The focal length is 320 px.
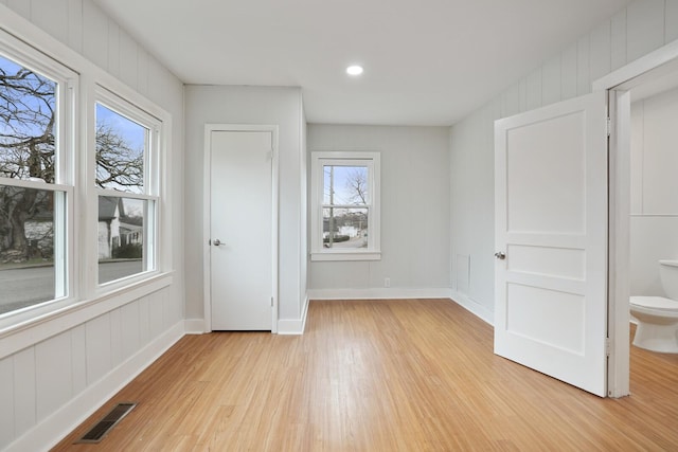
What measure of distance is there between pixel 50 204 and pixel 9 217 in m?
0.25

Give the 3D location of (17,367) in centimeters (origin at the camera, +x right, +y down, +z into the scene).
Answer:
(-158, 70, 157)

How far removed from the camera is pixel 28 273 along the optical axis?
67.1 inches

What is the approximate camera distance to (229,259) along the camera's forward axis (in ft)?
11.3

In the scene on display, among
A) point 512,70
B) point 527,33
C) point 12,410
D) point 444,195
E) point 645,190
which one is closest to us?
point 12,410

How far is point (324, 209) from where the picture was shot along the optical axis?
196 inches

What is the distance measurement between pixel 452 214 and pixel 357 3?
11.6 ft

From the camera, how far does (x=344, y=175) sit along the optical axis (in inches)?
197

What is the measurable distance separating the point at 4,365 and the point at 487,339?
368 cm

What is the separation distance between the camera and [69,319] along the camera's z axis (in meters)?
1.87

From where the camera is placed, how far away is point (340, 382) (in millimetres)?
2428

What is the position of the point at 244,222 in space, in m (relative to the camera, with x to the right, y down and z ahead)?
(-1.02, -0.03, 3.45)

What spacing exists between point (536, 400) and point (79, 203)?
10.7 ft

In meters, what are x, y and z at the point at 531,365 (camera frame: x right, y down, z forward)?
(1.61, 1.17, 2.67)

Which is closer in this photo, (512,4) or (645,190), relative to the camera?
(512,4)

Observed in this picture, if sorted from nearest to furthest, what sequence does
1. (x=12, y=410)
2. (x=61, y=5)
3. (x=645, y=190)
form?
(x=12, y=410) → (x=61, y=5) → (x=645, y=190)

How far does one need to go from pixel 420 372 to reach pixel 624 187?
2.00m

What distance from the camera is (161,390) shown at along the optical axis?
232 cm

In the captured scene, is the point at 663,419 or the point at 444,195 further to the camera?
the point at 444,195

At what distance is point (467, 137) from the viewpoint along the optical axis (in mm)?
4465

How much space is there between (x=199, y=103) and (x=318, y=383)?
3021 mm

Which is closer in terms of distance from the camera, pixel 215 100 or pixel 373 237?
pixel 215 100

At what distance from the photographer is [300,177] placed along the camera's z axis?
348cm
